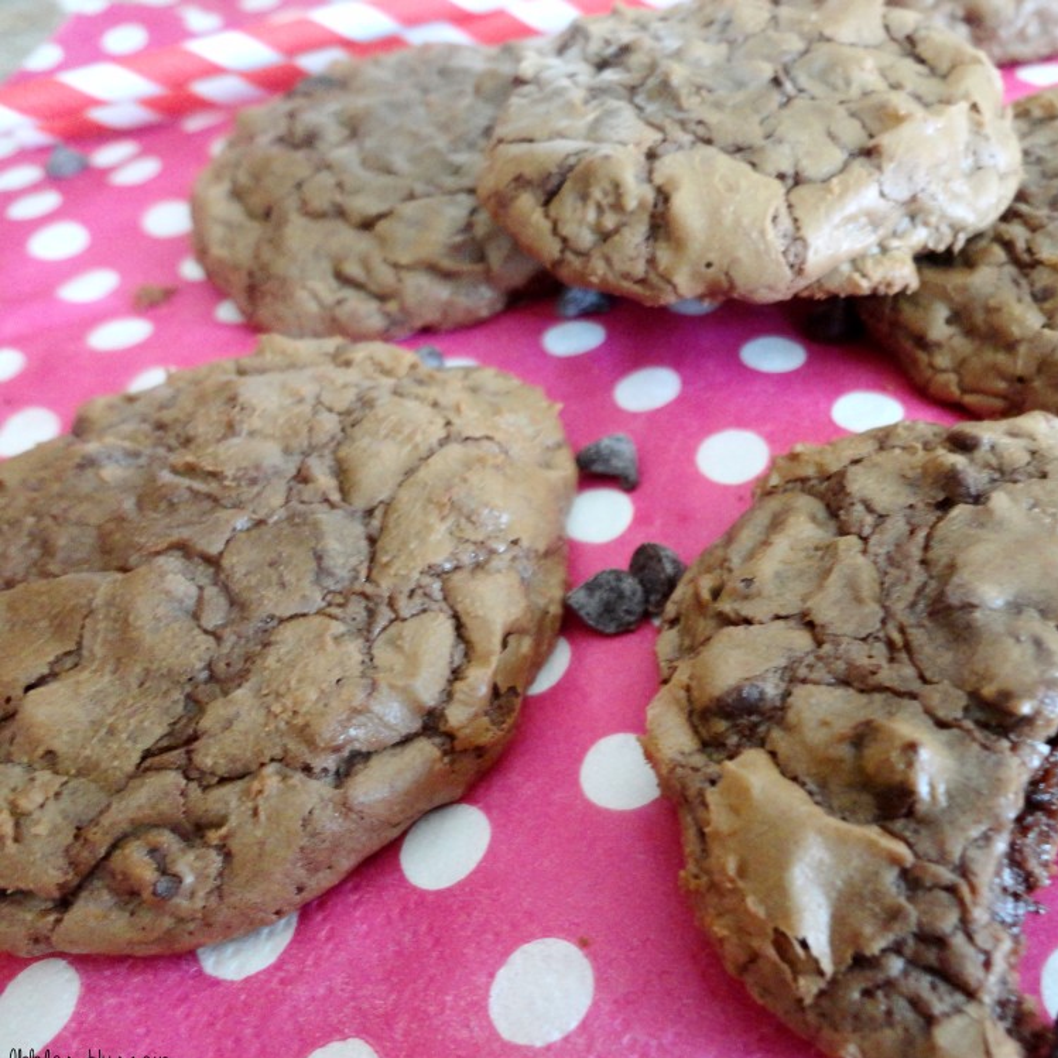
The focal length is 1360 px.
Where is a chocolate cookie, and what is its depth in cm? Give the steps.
Location: (365, 198)
Edge pixels: (218, 286), (516, 68)
Size in pixels = sqrt((516 - 218)^2 + (286 - 68)^2) = 369 px
True size: about 6.1 cm
Distance = focal length * true size / size in pixels = 1360 * 6.1 / 369 = 22.5 cm
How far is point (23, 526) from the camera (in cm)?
17.1
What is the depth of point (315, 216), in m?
0.22
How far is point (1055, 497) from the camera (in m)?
0.15
